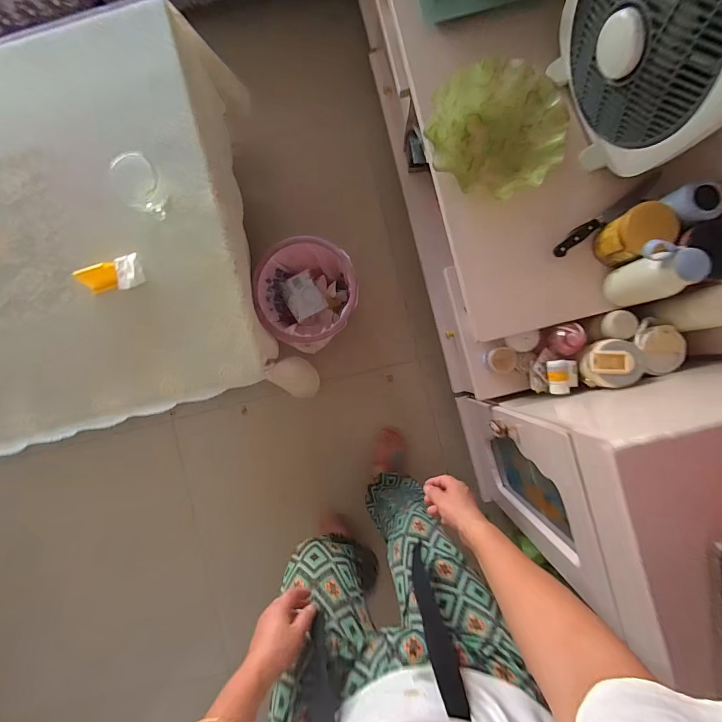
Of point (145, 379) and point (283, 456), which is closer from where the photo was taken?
point (145, 379)

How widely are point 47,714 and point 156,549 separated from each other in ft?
2.02

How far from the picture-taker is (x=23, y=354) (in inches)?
30.16

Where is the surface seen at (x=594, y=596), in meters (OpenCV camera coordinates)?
(0.334, 0.337, 0.545)

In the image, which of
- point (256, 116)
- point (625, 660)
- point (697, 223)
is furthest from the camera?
point (256, 116)

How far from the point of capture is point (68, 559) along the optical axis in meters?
1.49

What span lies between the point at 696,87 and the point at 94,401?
3.512ft

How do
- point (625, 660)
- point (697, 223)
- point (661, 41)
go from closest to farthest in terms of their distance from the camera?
point (625, 660), point (661, 41), point (697, 223)

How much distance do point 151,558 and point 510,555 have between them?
1.63 metres

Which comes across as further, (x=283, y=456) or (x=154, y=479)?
(x=154, y=479)

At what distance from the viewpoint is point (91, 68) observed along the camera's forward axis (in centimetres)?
77.1

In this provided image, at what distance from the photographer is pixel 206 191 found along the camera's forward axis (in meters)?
0.74

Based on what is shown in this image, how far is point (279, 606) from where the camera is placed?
50.2cm

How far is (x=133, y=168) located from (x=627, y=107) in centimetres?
80.3

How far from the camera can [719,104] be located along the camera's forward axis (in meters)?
0.45

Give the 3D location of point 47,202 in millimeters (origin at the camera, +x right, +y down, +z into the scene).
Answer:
(-617, -311, 749)

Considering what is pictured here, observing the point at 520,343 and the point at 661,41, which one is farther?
the point at 520,343

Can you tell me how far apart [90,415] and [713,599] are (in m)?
0.98

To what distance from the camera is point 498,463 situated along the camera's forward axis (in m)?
0.96

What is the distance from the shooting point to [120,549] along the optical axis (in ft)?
5.00

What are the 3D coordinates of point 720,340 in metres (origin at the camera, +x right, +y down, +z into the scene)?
(0.604, -0.034, 0.639)

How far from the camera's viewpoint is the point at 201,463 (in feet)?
4.03

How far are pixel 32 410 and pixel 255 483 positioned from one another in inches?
25.88
